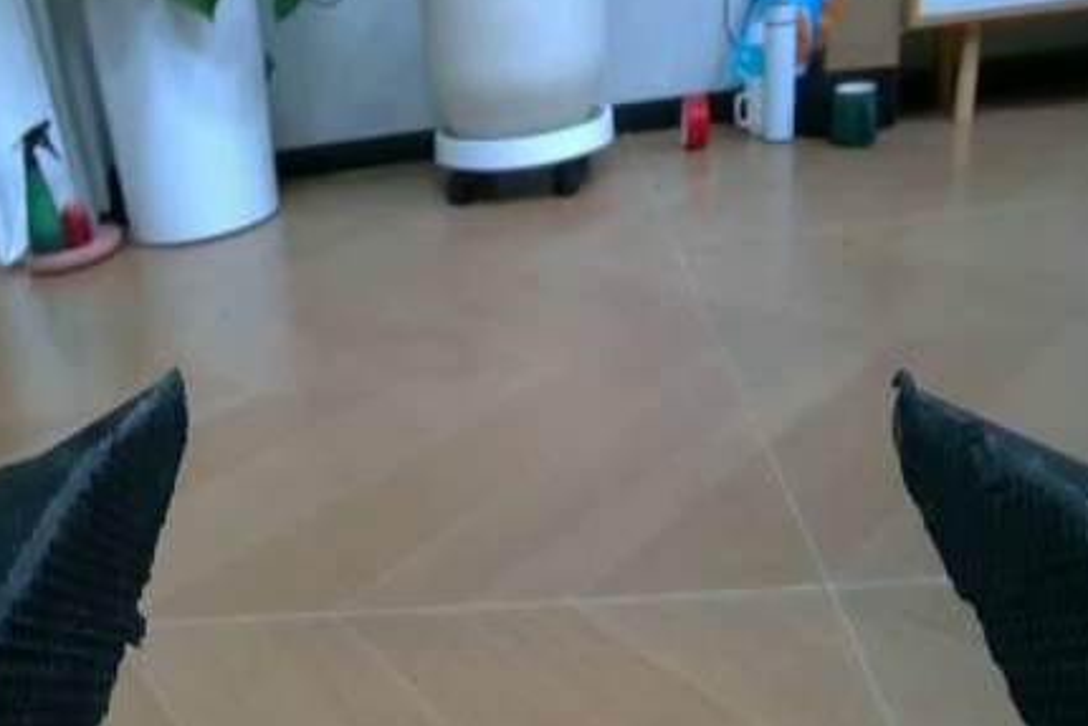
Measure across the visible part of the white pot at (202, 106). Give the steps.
Real span ~ 34.7 cm
Edge pixels: (106, 119), (267, 99)
Apparent span = sqrt((267 - 106)**2 + (119 - 99)**2) = 162 px
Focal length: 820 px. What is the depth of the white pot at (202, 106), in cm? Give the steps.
Distance = focal length * real span / apparent span = 820 * 34.7 / 162 = 175.6 cm
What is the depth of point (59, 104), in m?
1.923
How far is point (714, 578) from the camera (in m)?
0.678
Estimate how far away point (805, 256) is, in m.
1.250
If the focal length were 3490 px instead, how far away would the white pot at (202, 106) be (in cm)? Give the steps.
Distance = focal length * real span / apparent span = 3490 * 34.7 / 162 = 747.5 cm
